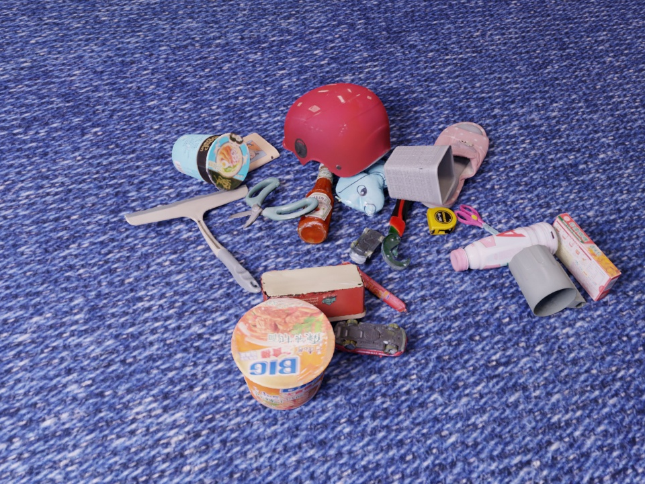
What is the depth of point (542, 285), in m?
1.066
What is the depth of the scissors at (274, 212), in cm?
115.1
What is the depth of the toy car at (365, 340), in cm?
101.0
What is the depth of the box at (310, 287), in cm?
102.6
